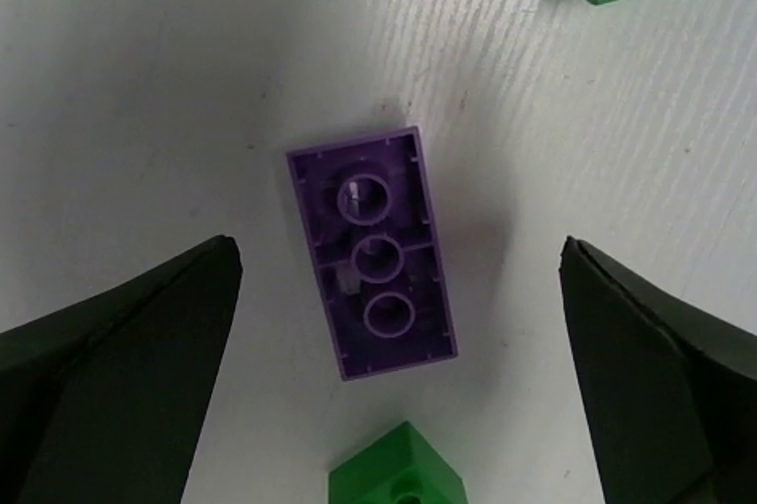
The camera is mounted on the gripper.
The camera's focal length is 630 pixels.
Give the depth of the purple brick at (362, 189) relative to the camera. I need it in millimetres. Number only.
155
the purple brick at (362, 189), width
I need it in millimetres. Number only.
31
